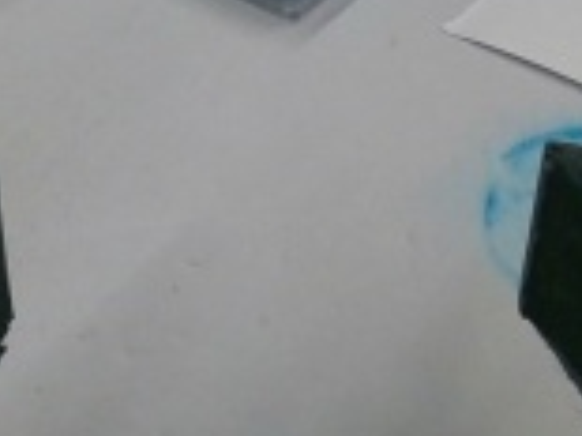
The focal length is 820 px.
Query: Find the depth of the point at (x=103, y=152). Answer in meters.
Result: 0.198
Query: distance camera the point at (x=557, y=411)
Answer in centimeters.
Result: 14.7
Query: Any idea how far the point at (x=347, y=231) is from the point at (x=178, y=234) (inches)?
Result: 1.5
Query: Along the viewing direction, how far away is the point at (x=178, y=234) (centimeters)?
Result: 17.9
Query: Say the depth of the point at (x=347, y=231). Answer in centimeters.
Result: 17.5
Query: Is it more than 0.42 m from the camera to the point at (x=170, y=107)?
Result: no
